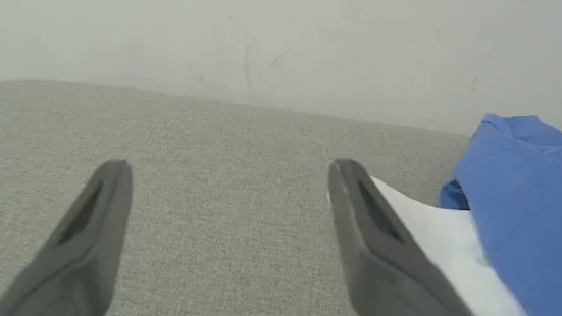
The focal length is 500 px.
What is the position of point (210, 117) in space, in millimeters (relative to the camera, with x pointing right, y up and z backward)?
(-62, 35, -437)

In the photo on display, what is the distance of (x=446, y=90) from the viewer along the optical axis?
601 mm

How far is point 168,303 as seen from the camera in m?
0.254

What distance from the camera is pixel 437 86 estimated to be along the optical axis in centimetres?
60.1

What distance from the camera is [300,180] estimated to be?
1.166 ft

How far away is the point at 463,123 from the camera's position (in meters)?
0.622

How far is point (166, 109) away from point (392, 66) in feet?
0.930

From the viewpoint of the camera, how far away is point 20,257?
0.272 metres

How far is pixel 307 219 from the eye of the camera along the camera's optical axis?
0.318 meters

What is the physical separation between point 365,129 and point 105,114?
22.5 centimetres

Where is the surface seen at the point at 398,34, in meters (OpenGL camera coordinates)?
(0.131, 0.139, -0.568)

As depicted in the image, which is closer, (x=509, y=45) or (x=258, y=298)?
(x=258, y=298)

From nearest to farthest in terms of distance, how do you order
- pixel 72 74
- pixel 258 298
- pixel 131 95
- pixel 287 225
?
pixel 258 298
pixel 287 225
pixel 131 95
pixel 72 74

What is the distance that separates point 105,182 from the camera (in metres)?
0.093

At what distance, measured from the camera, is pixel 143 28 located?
598 mm

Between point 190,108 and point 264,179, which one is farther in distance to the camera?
point 190,108

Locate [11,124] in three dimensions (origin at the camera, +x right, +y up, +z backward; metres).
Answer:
(-0.219, 0.026, -0.396)

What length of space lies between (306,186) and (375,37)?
0.940ft

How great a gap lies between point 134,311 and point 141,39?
432mm

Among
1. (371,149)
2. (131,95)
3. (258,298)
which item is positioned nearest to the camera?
(258,298)

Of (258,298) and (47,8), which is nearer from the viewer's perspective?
(258,298)

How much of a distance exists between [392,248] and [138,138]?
33.2cm

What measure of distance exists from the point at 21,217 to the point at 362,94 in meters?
0.422
